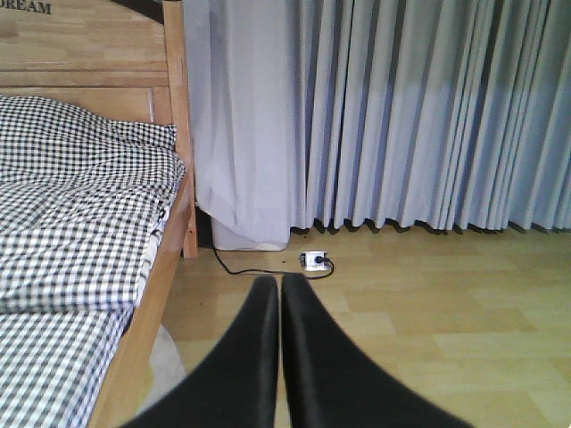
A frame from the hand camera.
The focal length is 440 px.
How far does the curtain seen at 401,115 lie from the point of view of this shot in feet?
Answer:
The curtain seen at 401,115 has a depth from the camera of 6.4 feet.
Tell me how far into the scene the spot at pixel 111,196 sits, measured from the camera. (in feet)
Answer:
Judging by eye, the spot at pixel 111,196 is 3.7 feet from the camera.
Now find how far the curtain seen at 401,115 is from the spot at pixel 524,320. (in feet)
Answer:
The vector from the spot at pixel 524,320 to the curtain seen at 401,115 has a length of 3.1 feet.
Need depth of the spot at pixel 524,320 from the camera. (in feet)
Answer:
Along the camera's viewing axis, the spot at pixel 524,320 is 5.2 feet out.
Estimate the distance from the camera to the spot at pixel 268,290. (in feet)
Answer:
The distance from the camera to the spot at pixel 268,290 is 0.3 feet.
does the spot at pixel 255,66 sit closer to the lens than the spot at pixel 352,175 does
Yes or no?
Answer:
Yes.
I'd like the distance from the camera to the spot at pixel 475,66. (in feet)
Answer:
The distance from the camera to the spot at pixel 475,66 is 6.2 feet.
